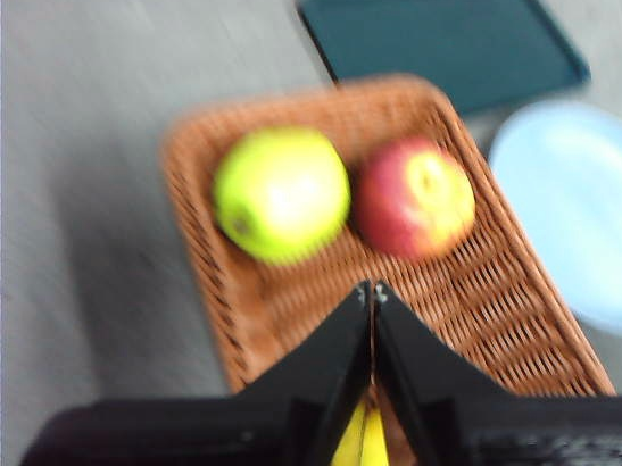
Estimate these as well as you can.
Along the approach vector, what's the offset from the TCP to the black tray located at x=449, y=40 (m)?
For the fingertips to be even with the black tray located at x=449, y=40, the arm must advance 0.398 m.
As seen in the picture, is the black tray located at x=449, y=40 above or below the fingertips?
The black tray located at x=449, y=40 appears above the fingertips in the picture.
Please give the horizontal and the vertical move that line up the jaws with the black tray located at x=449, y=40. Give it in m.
For a straight-on approach to the black tray located at x=449, y=40, shift the end effector 0.071 m right and 0.037 m up.
